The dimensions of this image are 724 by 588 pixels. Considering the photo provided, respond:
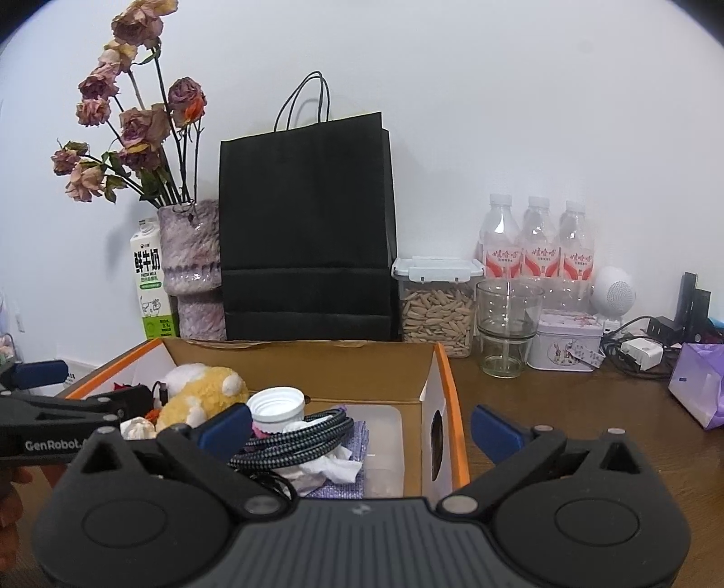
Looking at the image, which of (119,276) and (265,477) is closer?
(265,477)

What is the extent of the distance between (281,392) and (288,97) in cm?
45.1

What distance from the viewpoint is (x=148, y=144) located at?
13.80 inches

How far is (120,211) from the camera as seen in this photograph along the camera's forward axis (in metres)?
0.618

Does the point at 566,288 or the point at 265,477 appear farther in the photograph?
the point at 566,288

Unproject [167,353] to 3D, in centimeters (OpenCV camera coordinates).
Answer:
(-24.1, 3.4, 36.6)

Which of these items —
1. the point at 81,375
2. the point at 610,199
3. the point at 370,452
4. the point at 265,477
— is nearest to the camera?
the point at 265,477

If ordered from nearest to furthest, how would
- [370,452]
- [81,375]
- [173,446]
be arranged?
[173,446] < [370,452] < [81,375]

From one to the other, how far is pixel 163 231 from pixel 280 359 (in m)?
0.326

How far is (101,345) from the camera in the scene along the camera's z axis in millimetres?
771

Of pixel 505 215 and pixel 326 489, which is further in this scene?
pixel 505 215

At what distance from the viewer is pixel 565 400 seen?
327mm

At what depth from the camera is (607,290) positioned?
0.411 metres

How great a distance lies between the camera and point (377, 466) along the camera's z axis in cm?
20.5

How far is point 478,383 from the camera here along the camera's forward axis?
38.6cm

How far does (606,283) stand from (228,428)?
528mm

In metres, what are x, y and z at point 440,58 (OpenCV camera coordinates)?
(0.126, -0.430, 0.403)

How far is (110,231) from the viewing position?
0.642 m

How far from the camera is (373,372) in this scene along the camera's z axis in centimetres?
33.9

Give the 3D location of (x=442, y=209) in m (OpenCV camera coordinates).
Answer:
(0.124, -0.181, 0.493)

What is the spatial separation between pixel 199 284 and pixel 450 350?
392 millimetres

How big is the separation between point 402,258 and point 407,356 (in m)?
0.245

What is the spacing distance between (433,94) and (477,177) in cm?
15.4
